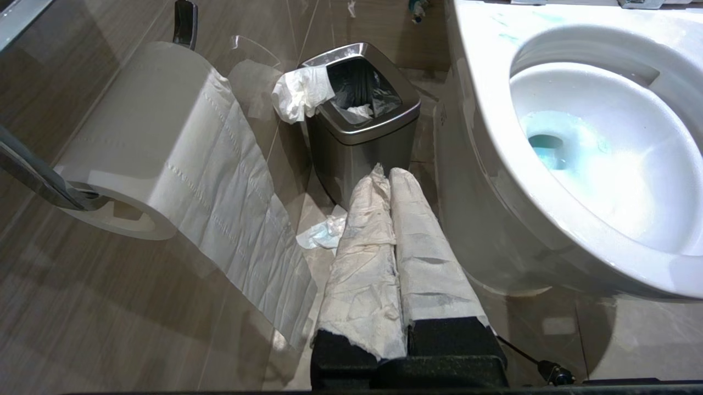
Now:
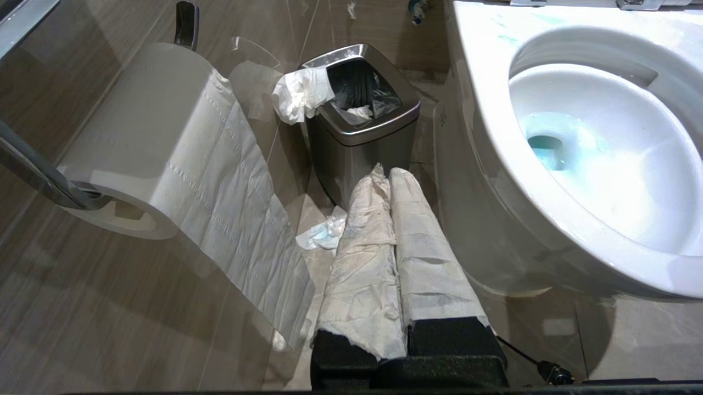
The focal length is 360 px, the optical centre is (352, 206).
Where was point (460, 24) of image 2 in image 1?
[461, 22]
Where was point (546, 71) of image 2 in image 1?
[547, 70]
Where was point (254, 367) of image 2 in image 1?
[253, 366]
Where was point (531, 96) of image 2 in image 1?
[532, 95]
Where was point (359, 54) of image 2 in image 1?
[359, 52]
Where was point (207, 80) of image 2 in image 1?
[206, 79]
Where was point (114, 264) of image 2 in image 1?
[113, 264]
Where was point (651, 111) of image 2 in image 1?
[652, 110]
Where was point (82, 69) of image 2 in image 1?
[79, 69]
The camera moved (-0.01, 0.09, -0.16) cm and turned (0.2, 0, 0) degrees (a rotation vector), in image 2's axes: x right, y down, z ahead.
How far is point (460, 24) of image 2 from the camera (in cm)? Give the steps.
In image 1: (461, 22)
Lens distortion: small
Without the rotation = (461, 22) rotated by (-0.2, 0, 0) degrees = (461, 24)
Disparity in x = 461 − 460 = 1 px, too small to triangulate
Estimated depth ≈ 55.4 cm
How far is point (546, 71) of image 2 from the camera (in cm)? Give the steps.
In image 1: (547, 70)
Lens distortion: small
Without the rotation = (547, 70) rotated by (-0.2, 0, 0) degrees = (547, 71)
Disparity in x = 547 − 546 = 1 px, too small to triangulate
Estimated depth ≈ 60.0 cm
